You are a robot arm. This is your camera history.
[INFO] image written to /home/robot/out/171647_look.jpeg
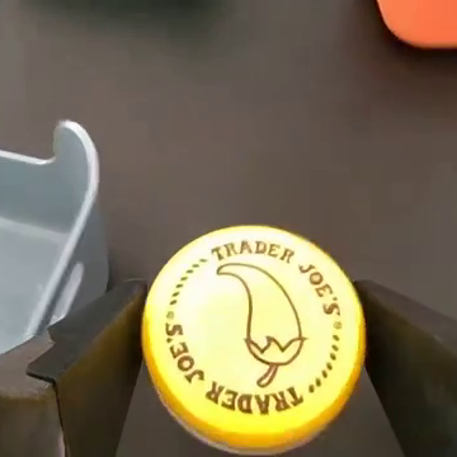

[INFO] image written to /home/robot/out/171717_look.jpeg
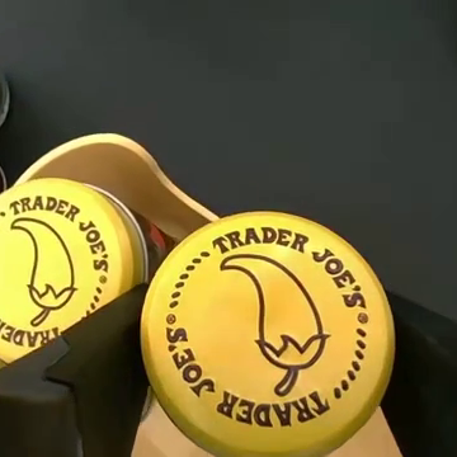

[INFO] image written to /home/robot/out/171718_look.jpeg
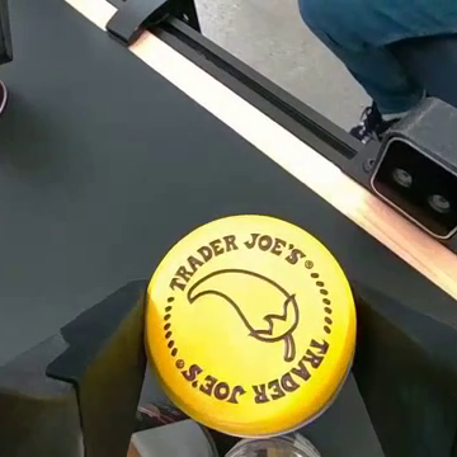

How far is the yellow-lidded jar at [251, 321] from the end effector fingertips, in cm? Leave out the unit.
2.1

